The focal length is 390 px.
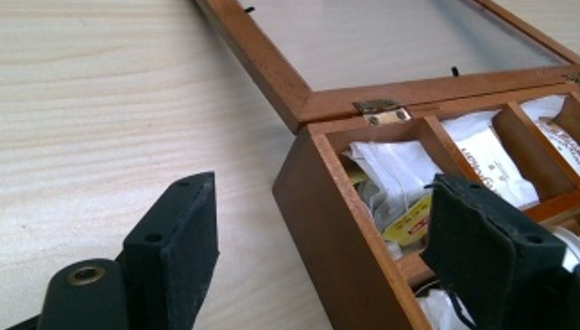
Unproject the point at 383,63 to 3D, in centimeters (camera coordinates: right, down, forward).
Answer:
(6.9, -7.4, 28.9)

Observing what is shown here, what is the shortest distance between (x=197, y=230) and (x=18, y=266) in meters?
0.10

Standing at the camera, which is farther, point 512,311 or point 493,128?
point 493,128

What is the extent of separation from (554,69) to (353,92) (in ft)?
0.56

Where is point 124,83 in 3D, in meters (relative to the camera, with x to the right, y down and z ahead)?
(-0.087, -0.043, 0.207)

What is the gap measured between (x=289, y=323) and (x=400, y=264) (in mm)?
57

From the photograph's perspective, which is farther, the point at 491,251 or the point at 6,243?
the point at 6,243

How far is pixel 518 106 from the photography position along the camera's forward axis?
8.34 inches

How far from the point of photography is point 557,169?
0.19m

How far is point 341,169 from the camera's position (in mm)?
147

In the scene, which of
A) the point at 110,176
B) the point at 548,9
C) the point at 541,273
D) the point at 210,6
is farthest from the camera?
the point at 548,9

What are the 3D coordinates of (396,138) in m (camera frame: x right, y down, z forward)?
(0.050, -0.012, 0.181)

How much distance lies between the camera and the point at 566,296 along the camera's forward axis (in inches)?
2.52

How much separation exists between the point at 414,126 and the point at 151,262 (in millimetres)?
146

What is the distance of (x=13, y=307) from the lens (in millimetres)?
134

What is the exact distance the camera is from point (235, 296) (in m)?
0.16

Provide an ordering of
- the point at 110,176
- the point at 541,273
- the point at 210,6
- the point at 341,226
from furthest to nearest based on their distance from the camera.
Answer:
the point at 210,6, the point at 110,176, the point at 341,226, the point at 541,273

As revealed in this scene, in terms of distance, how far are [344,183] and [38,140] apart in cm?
13.7

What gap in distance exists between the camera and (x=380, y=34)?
1.020 ft

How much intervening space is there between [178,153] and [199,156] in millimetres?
10

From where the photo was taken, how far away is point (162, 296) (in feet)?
0.23

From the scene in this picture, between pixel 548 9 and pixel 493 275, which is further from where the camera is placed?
pixel 548 9

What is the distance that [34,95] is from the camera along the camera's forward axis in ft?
0.61
